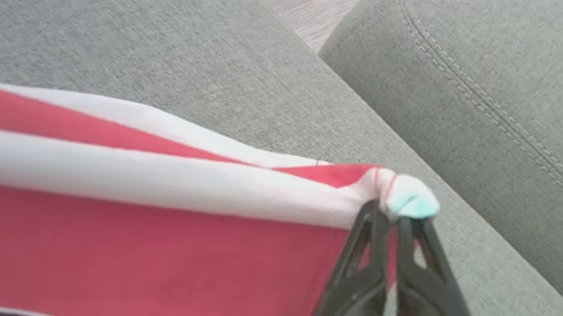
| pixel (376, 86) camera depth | 32.0 centimetres |
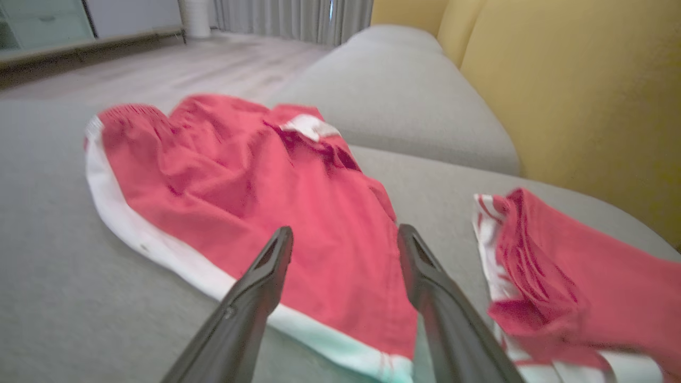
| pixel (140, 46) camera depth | 224.2 centimetres |
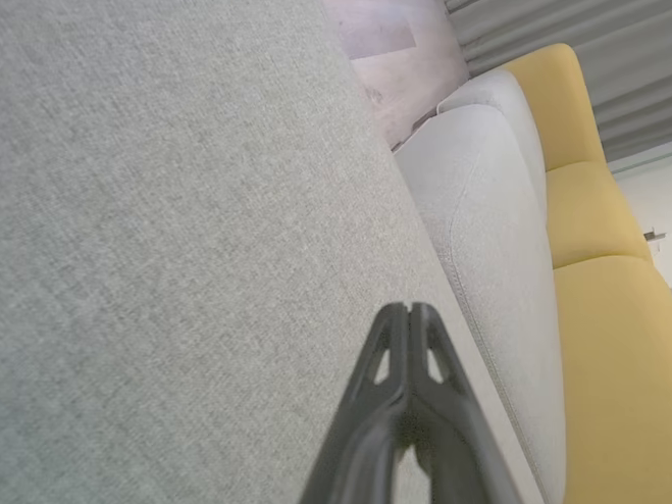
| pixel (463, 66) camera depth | 324.8 centimetres |
